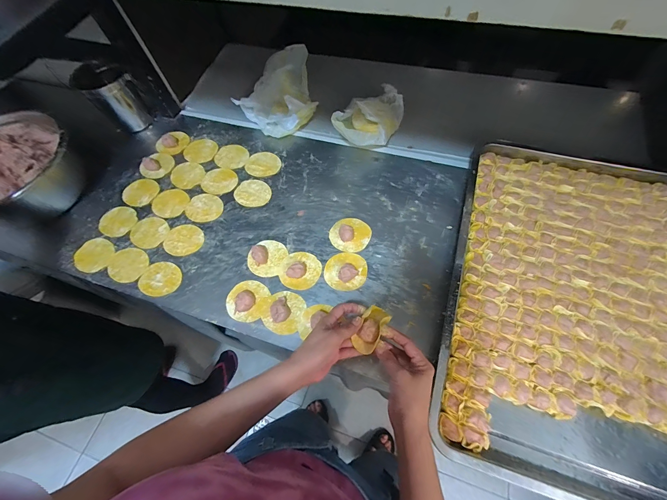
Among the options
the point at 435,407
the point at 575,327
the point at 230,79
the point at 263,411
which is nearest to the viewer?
the point at 263,411

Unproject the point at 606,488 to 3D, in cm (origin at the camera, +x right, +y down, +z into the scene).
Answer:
(37.0, 32.4, 39.6)

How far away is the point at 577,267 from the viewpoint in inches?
19.76

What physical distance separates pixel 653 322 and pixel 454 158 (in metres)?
0.448

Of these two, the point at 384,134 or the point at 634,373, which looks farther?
the point at 384,134

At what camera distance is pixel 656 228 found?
0.519 m

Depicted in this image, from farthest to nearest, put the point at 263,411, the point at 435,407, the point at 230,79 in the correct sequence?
the point at 230,79 → the point at 435,407 → the point at 263,411

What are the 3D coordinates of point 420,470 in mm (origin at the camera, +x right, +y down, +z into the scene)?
(96, 244, 324)

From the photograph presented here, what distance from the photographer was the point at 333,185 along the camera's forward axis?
0.659 m

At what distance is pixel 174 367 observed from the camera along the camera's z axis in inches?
50.47

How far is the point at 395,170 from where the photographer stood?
2.170ft

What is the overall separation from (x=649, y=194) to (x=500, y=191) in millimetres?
270

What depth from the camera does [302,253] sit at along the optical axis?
0.589 metres

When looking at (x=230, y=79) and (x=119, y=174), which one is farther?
(x=230, y=79)

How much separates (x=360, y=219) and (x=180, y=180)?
1.434 feet

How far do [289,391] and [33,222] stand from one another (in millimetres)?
710

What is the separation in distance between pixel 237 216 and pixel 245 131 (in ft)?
0.860

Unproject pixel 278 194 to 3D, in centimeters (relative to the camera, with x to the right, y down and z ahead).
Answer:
(-12.2, -12.4, 65.4)

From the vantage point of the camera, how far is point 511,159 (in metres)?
0.608

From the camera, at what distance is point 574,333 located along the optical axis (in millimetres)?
456

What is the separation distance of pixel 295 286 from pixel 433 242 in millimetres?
286

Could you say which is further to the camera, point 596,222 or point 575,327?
point 596,222

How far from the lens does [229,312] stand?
21.34 inches
